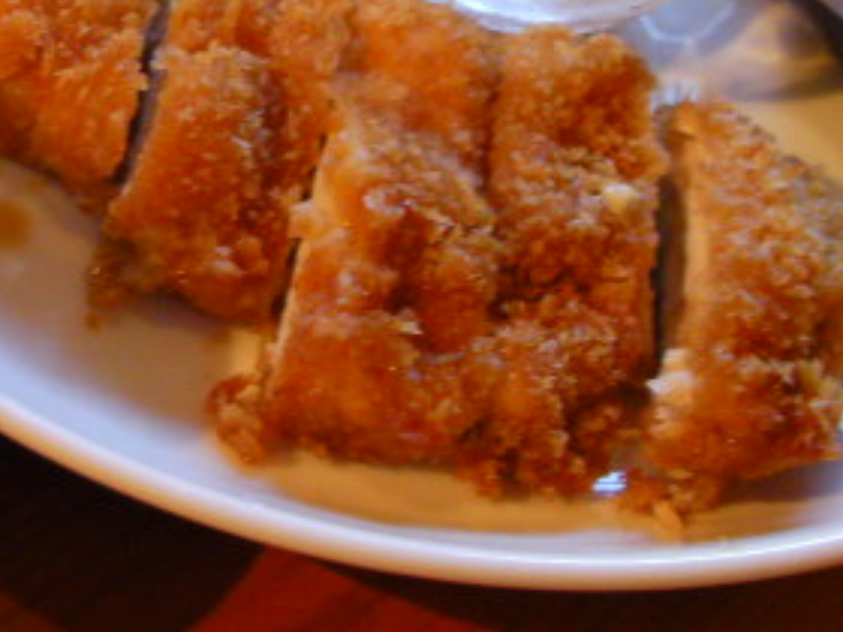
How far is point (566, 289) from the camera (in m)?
0.306
